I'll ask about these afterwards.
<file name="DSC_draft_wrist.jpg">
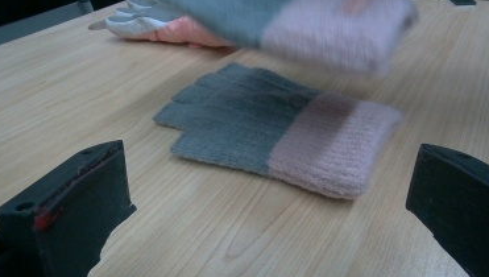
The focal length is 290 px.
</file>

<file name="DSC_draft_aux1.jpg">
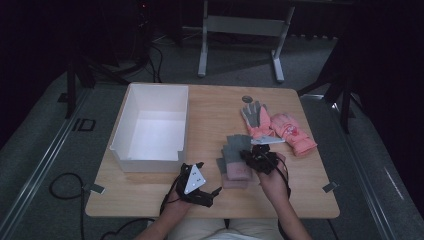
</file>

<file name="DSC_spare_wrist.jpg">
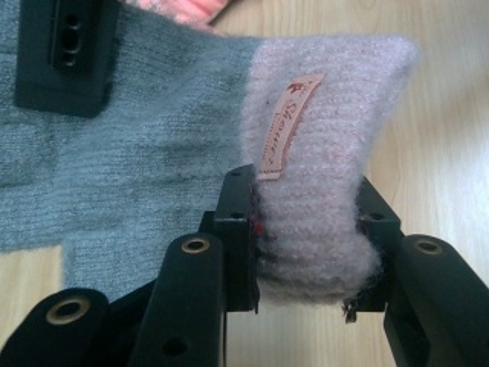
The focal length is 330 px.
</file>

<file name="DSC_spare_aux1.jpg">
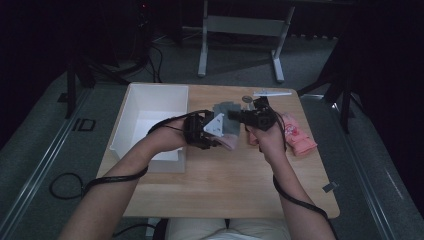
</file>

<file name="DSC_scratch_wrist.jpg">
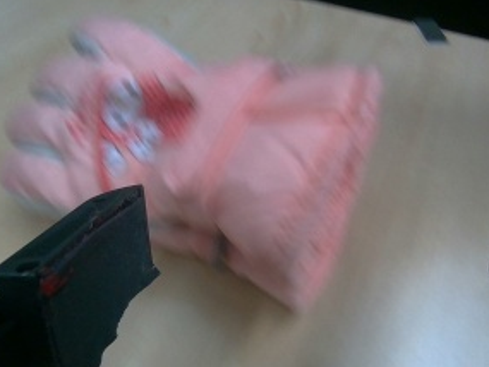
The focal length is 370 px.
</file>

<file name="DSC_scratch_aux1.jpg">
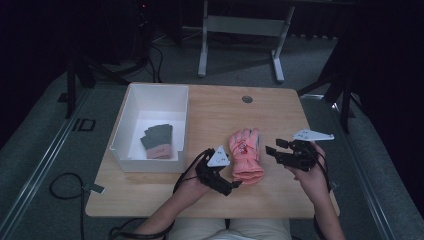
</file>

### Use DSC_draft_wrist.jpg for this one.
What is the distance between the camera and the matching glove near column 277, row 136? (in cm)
17.7

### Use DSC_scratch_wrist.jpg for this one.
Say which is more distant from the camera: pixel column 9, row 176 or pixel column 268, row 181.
pixel column 9, row 176

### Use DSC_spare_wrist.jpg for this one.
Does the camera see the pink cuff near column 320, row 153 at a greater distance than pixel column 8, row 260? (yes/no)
No

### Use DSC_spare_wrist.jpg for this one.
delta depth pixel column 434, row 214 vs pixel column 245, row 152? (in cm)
12.8

